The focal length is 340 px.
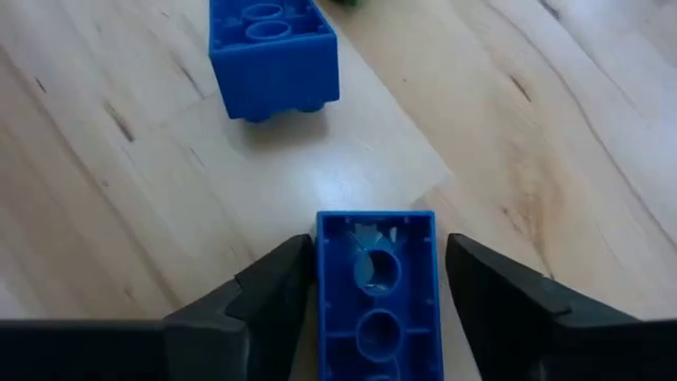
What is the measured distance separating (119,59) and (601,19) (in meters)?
0.186

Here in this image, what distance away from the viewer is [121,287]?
0.099 m

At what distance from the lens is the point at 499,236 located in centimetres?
11.9

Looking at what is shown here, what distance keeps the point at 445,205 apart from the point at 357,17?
0.249ft

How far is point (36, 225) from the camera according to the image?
0.325 ft

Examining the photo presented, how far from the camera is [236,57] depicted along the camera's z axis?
0.285ft

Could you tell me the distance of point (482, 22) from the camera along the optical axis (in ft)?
0.438

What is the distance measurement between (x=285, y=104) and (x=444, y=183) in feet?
0.198

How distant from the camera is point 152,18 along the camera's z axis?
0.115m

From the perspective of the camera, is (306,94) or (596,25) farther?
(596,25)

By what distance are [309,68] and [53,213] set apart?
0.285ft

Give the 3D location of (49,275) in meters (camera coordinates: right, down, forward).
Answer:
(-0.085, 0.024, 0.097)

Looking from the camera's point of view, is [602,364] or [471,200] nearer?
[602,364]

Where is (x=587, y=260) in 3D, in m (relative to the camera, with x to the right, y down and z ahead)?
(0.087, 0.025, 0.122)

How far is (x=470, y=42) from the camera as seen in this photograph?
0.430 ft

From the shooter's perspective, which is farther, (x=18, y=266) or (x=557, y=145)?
(x=557, y=145)

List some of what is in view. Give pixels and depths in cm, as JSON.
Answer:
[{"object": "blue brick", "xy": [376, 296], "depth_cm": 9.2}]

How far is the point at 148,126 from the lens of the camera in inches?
4.28
